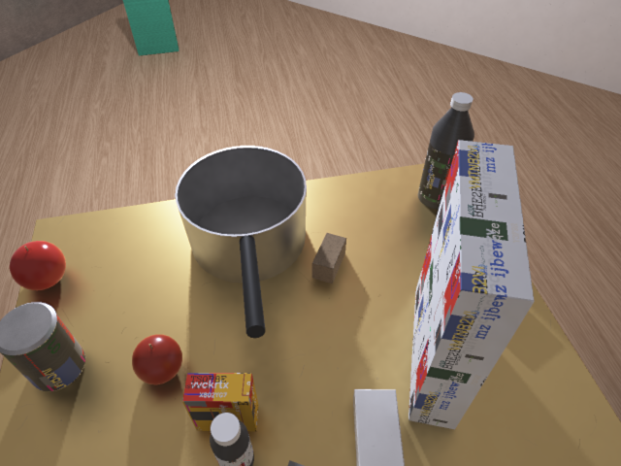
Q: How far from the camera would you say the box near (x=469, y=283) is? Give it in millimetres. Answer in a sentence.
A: It's about 402 millimeters away.
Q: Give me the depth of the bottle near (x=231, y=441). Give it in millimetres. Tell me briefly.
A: Around 496 millimeters.
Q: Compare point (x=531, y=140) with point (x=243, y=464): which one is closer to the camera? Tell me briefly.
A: point (x=243, y=464)
